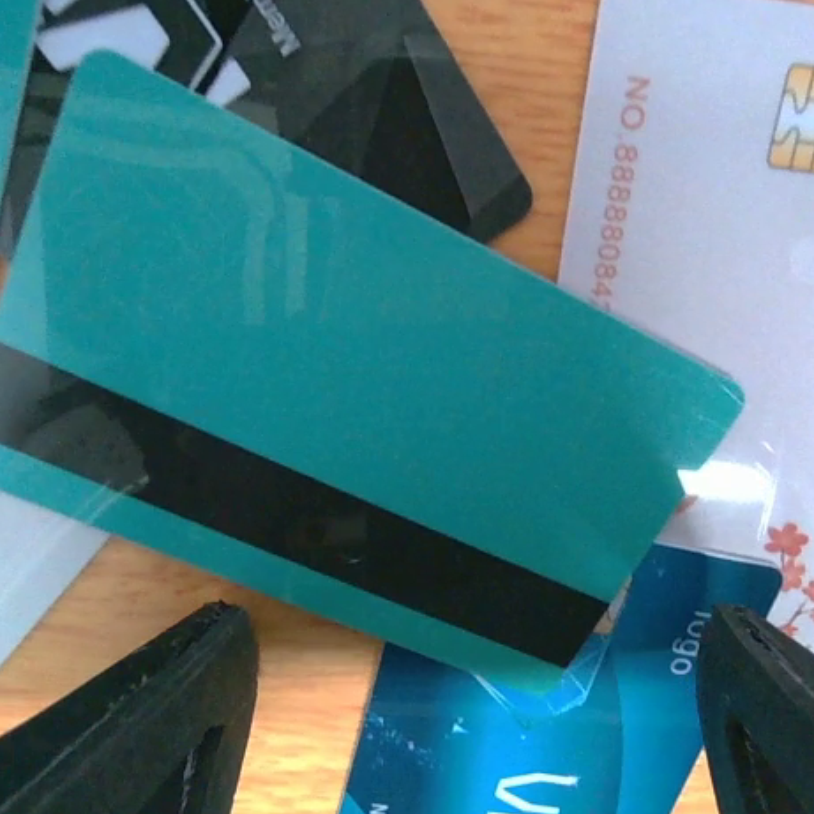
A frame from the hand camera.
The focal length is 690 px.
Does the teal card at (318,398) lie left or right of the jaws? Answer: left
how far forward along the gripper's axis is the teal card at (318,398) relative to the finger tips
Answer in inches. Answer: ~0.2 inches
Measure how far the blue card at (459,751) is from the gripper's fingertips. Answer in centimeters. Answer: ~2.3 centimeters
